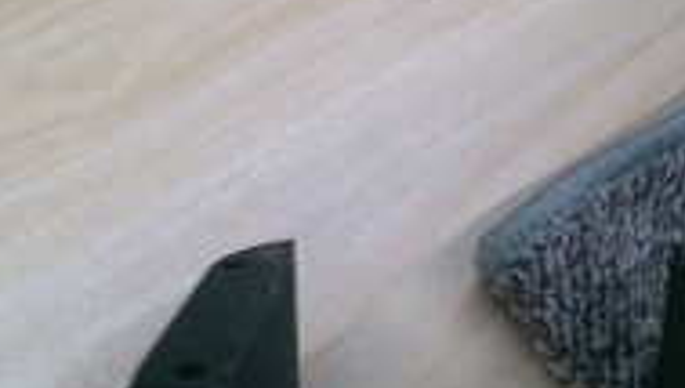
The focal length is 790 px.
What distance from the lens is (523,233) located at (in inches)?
4.27

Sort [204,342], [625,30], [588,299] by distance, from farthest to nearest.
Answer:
[625,30]
[588,299]
[204,342]

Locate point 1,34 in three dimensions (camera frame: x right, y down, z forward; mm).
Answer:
(-58, -27, 144)

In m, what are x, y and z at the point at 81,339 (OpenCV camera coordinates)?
(-0.038, 0.022, 0.118)

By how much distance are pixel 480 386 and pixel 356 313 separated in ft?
0.072

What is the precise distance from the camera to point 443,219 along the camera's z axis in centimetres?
12.9

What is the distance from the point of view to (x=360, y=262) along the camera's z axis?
12.5 cm

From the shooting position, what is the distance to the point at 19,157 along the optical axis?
0.133 metres

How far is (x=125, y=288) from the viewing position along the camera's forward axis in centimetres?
12.2

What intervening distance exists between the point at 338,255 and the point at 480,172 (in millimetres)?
29

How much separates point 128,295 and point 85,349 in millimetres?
10

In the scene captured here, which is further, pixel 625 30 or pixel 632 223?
pixel 625 30

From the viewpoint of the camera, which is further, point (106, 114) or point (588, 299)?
point (106, 114)

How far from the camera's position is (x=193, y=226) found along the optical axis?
127 millimetres

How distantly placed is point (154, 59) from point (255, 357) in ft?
0.257

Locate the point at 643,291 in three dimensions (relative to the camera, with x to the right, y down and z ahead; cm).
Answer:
(3.9, 1.3, 9.9)

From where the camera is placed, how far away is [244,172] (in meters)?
0.132

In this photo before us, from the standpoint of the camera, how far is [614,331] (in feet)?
0.320

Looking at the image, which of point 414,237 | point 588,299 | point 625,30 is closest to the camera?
point 588,299

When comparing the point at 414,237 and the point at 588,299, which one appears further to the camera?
the point at 414,237

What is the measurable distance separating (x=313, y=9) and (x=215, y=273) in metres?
0.073

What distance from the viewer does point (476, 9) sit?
15.0 cm
